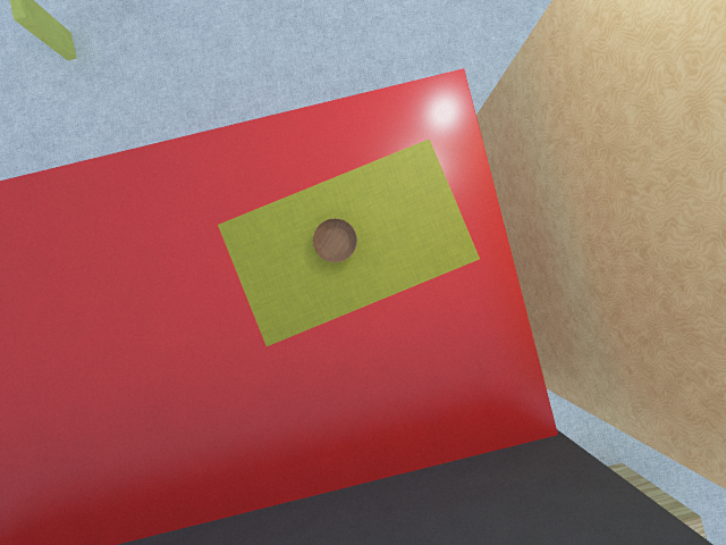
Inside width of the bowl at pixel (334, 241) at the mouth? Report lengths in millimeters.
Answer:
About 95 millimetres.
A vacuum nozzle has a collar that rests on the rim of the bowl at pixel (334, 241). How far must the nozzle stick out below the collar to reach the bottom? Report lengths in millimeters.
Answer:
About 22 millimetres.
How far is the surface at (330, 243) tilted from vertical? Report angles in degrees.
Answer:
About 90°.
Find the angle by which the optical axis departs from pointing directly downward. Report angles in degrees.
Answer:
About 2°.
